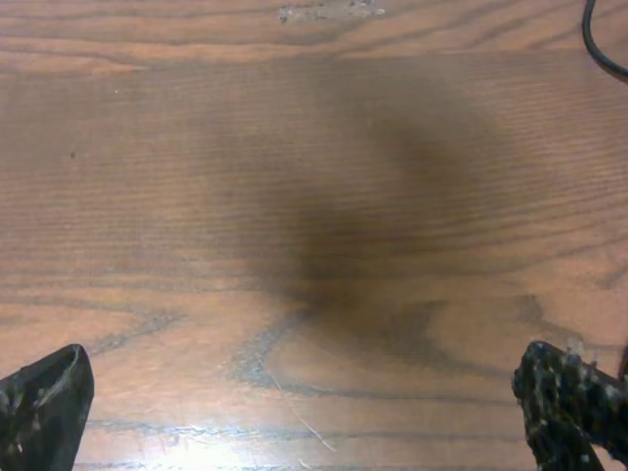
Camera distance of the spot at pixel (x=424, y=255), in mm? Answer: 269 millimetres
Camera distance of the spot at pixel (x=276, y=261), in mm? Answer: 265 millimetres
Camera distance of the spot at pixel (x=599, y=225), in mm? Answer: 279 millimetres
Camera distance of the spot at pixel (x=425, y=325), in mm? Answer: 256 millimetres
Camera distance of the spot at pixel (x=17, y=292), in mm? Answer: 253 millimetres
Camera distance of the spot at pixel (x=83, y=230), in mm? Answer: 266 millimetres
